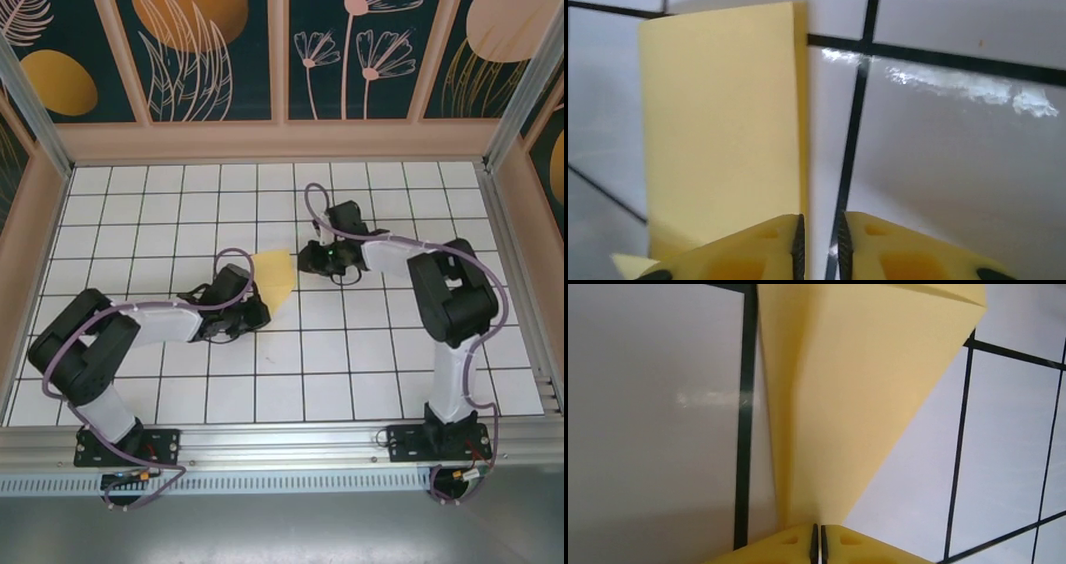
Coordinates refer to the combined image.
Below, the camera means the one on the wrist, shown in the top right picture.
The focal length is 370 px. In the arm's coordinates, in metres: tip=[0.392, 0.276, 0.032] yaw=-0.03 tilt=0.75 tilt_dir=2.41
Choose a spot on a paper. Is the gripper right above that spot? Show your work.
Paper: at (721, 120)
Where the gripper would land: (861, 210)
Offset right in the image ≈ -0.060 m
Offset up in the image ≈ 0.025 m
Image right, in the arm's axes = (cos(yaw), sin(yaw)) = (cos(-0.03), sin(-0.03)) = (1.000, -0.030)
Image up, in the arm's axes = (-sin(yaw), cos(yaw)) = (0.030, 1.000)
Move = offset right * image right + offset up * image up = -0.060 * (1.000, -0.030) + 0.025 * (0.030, 1.000) = (-0.059, 0.027) m
New position = tip + move = (0.392, 0.276) + (-0.059, 0.027) = (0.333, 0.303) m
Length of the move = sqrt((-0.059)^2 + 0.027^2) = 0.065 m
Lined up (within 0.02 m)? 0.065 >= 0.02, so no
